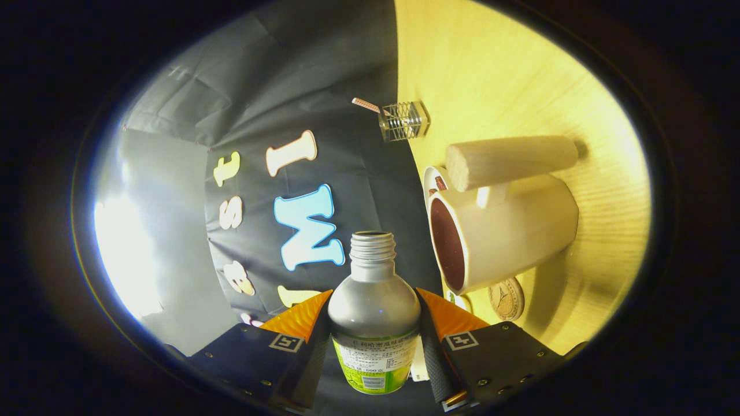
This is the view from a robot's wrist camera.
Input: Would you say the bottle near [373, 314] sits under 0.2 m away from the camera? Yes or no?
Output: yes
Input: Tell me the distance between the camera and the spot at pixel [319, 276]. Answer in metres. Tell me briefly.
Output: Looks like 0.682 m.
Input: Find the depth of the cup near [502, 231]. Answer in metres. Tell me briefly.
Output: It's roughly 0.084 m from the lens.
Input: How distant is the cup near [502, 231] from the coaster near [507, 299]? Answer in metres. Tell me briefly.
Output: That's roughly 0.162 m.
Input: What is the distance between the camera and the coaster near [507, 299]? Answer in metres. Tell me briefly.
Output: Its depth is about 0.166 m.
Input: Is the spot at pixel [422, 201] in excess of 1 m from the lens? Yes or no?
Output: no
